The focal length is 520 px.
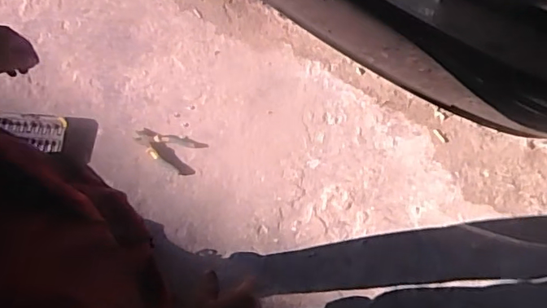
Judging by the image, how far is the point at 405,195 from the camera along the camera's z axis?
1.520 m

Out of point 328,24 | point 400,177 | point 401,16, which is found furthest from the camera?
point 400,177

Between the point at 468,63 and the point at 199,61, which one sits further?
the point at 199,61

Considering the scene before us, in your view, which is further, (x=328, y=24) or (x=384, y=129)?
(x=384, y=129)

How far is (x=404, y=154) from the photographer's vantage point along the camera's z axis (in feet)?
5.056

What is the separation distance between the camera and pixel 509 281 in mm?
1467

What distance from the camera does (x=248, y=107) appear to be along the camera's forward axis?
5.278ft

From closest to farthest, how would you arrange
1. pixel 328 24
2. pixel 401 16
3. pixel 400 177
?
pixel 401 16 → pixel 328 24 → pixel 400 177

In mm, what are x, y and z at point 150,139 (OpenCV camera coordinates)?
(-375, -44, 1587)

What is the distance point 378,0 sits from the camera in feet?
3.268

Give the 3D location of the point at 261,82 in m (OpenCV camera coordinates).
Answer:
(-0.037, -0.224, 1.627)

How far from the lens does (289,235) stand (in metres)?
1.502

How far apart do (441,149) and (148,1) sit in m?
1.060

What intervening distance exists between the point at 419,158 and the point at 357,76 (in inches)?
12.81

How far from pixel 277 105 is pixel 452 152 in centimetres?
55.1

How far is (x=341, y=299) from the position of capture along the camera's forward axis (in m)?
1.446

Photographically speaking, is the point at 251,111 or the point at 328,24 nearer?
the point at 328,24

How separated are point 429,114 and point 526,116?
0.453m

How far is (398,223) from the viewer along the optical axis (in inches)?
59.08

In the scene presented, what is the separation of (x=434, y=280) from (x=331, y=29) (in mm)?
750

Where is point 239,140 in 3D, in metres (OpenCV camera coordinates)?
(-0.103, -0.041, 1.577)

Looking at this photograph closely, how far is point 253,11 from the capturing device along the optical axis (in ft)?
5.681

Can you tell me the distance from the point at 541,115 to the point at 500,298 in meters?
0.595
